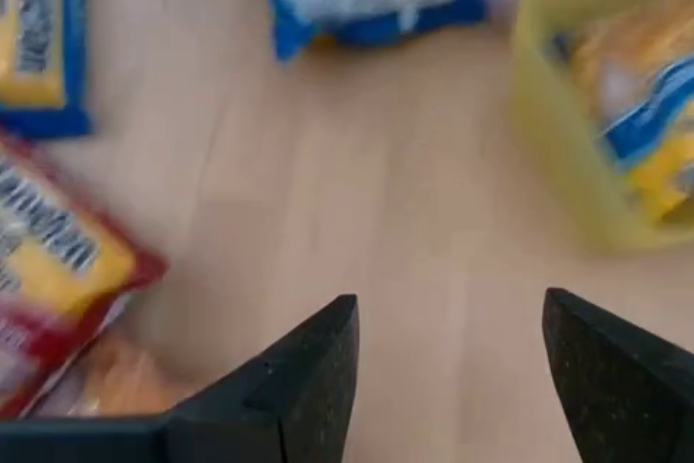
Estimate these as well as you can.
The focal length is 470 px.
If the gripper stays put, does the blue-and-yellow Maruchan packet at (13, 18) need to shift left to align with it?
no

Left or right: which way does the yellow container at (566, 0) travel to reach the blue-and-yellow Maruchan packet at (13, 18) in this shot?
left

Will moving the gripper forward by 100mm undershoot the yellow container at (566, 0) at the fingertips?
yes

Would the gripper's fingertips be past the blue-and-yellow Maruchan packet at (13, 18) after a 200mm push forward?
yes

